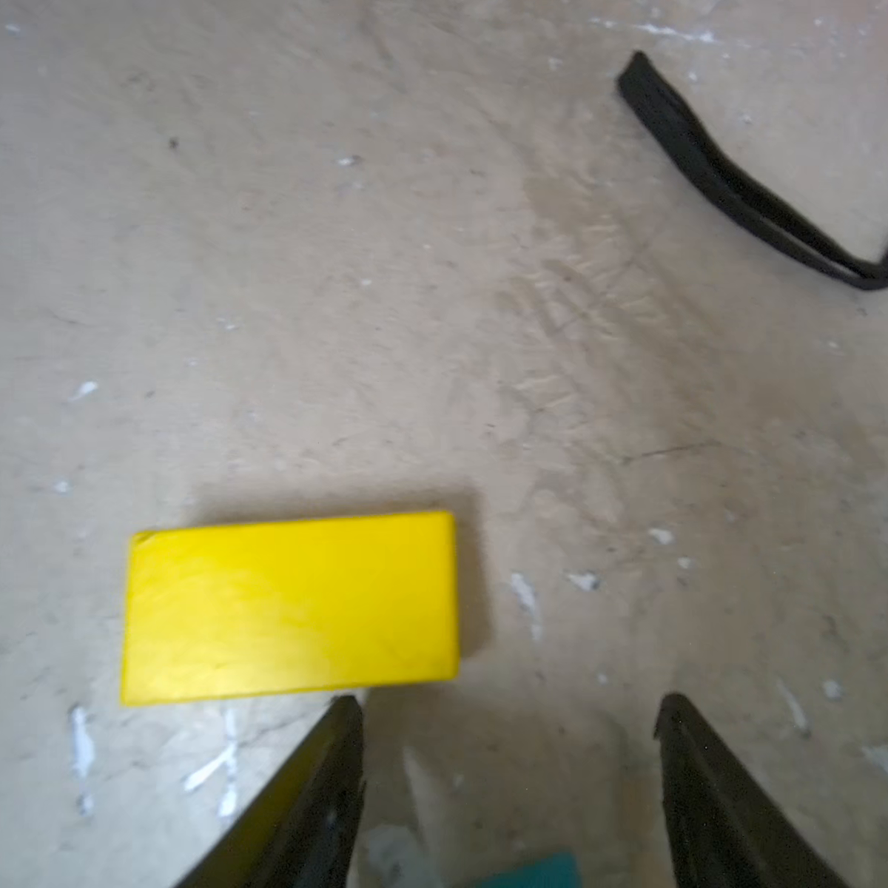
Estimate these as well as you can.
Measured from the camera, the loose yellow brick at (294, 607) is 88 mm away.
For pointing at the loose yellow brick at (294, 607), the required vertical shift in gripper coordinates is up.
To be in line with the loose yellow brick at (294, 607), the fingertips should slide 37 mm left.
